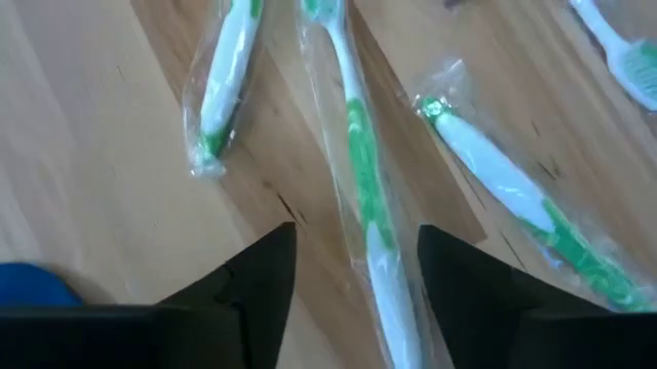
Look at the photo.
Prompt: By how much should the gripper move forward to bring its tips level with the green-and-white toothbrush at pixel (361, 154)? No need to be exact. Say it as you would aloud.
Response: Three centimetres

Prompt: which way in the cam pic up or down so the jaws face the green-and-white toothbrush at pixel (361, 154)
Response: Up

